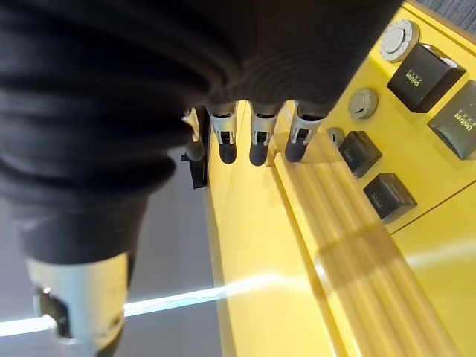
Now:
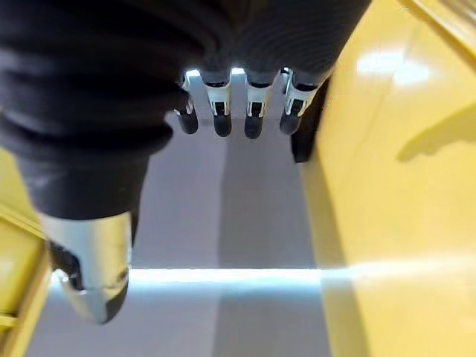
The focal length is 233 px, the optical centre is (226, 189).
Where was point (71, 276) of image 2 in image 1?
on the gripper
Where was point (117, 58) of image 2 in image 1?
on the gripper
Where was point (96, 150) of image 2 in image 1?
on the gripper
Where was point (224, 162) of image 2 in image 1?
hidden
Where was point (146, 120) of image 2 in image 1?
on the gripper
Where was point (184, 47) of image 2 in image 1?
on the gripper
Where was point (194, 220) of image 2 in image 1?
hidden
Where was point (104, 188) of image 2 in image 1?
on the gripper
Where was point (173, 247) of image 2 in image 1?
hidden
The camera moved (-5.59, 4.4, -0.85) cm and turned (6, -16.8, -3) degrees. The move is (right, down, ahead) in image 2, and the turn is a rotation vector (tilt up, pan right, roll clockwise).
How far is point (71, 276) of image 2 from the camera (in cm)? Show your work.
In image 1: it moves with the camera, so can't triangulate
Estimated depth ≈ 7.3 cm
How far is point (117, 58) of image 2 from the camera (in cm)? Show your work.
In image 1: it moves with the camera, so can't triangulate
Estimated depth ≈ 5.0 cm
